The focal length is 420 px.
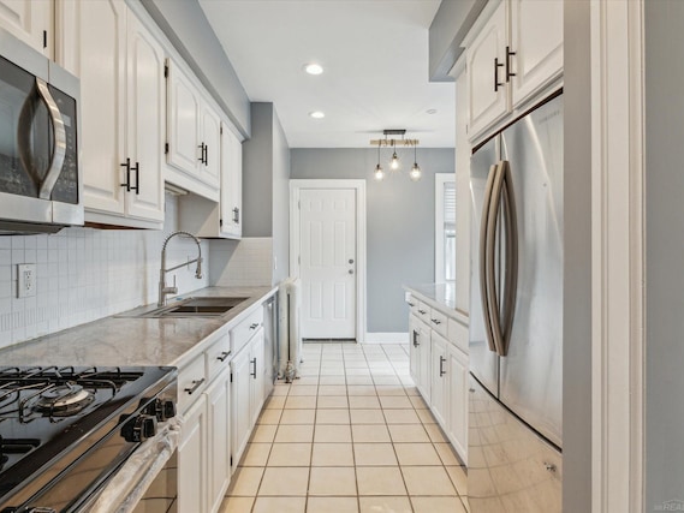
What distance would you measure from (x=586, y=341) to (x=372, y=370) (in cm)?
350

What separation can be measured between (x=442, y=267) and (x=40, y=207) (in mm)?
5064

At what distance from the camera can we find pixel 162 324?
5.98 feet

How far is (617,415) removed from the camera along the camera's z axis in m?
0.84

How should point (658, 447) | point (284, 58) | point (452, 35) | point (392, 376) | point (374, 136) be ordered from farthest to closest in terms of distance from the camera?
point (374, 136) > point (392, 376) > point (284, 58) > point (452, 35) > point (658, 447)

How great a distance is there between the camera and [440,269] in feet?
18.3

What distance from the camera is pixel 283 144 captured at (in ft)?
15.7

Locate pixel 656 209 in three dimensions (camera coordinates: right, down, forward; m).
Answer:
(0.60, -0.09, 0.80)

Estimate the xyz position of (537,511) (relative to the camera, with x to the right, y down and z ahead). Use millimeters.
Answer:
(586, 764, 1260)

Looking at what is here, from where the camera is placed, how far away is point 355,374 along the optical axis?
4167mm

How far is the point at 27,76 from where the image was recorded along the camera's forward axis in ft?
3.20

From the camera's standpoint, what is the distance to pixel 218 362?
1.78 m

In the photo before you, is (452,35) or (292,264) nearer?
(452,35)

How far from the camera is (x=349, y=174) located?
18.3 ft

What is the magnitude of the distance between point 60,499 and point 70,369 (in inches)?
19.9

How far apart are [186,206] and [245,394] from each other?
1.46m

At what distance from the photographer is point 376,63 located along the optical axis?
10.3 feet

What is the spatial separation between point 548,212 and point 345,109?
3.26 m

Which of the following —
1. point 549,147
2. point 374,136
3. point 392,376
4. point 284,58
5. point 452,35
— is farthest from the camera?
point 374,136

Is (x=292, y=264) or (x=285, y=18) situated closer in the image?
(x=285, y=18)

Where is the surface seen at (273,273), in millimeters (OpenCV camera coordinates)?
(-644, 158, 3898)

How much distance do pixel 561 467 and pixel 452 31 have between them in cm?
204

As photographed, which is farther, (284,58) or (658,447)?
(284,58)
